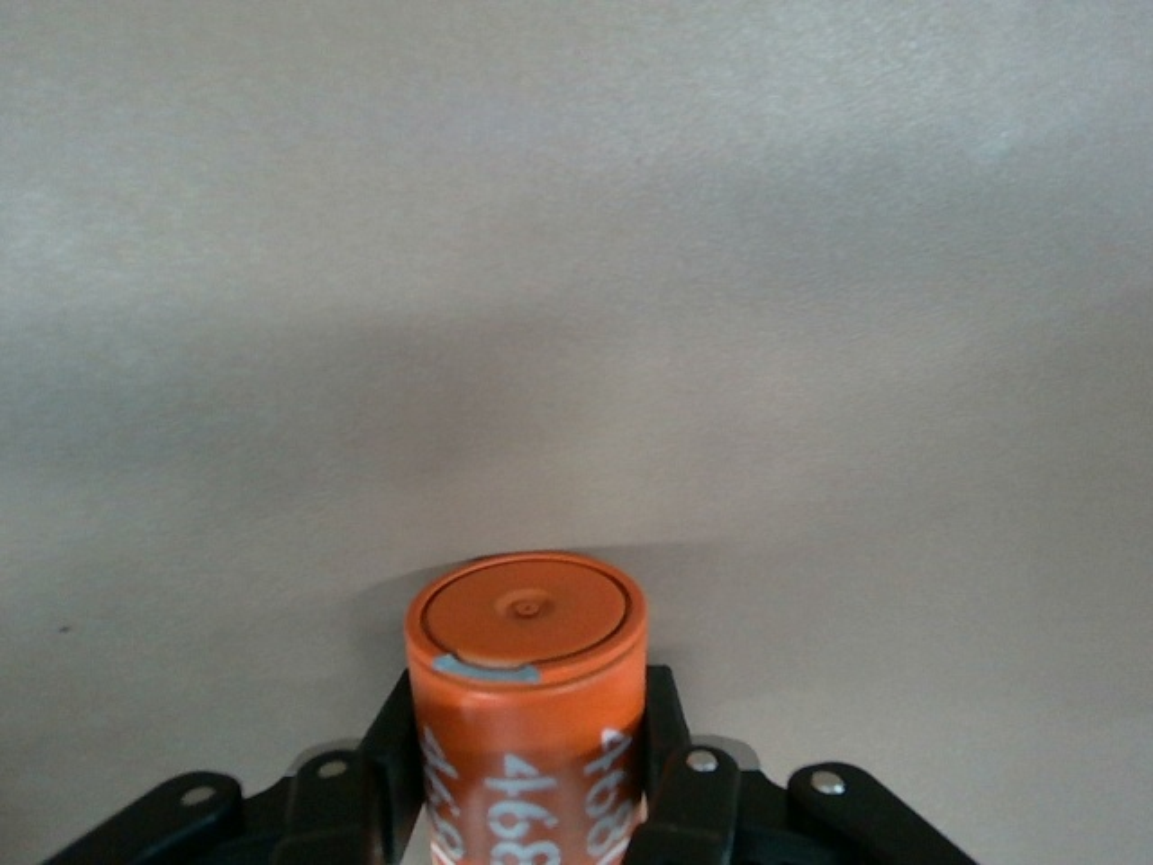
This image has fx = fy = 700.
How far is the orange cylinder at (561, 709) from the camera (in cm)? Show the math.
True span ≈ 4.1 cm
Edges: (417, 709), (642, 709)
Span in the image = 642 - 417 = 225 px
Depth = focal length × true span / span in the image = 700 × 4.1 / 225 = 12.8 cm
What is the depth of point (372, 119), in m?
0.124
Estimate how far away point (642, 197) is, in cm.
13.4
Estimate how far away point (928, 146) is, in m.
0.139
